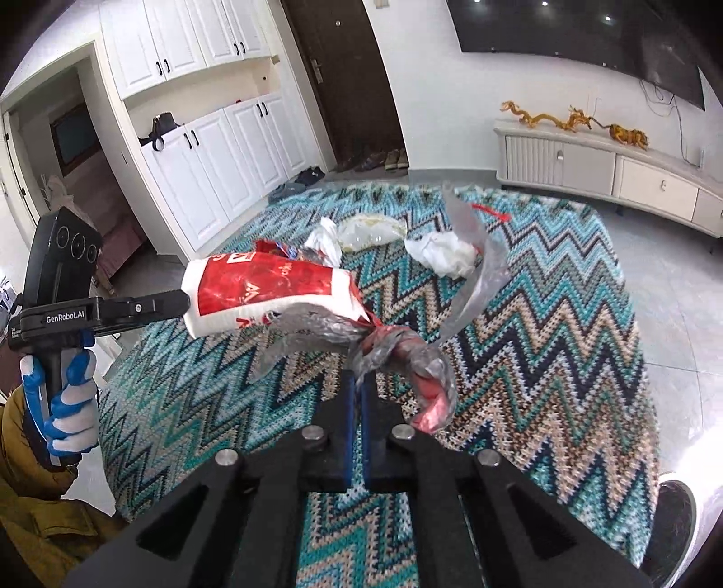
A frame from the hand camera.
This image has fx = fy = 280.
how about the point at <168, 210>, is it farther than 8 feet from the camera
No.
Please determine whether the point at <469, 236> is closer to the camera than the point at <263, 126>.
Yes.
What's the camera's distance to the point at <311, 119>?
6.8 feet.
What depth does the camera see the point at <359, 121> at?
6.9 feet.
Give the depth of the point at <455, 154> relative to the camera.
4.7 feet.
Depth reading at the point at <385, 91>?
5.8 feet.
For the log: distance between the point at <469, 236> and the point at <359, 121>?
8.0 feet.
